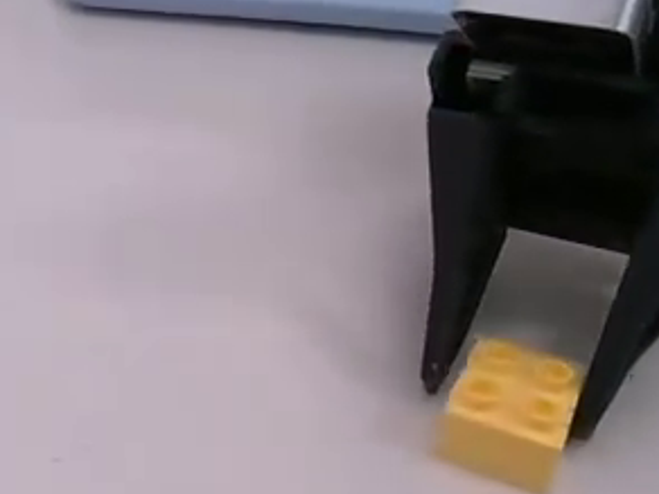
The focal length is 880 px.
Prompt: What distance separates the surface at column 134, row 143 from the surface at column 357, row 136? (in cm) Return JSON.
Response: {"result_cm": 9.7}

Prompt: How far is the surface at column 511, row 217 from where the picture was taken? (in cm) Return JSON.
Response: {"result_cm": 30.0}

Prompt: camera distance: the surface at column 12, row 43 less than the surface at column 434, row 348? Return JSON.
Response: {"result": false}

Prompt: i need the depth for the surface at column 59, row 384
(in cm) Return JSON.
Response: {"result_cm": 25.7}

Prompt: What is the depth value of the surface at column 134, row 143? (in cm) Return JSON.
Response: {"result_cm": 38.1}

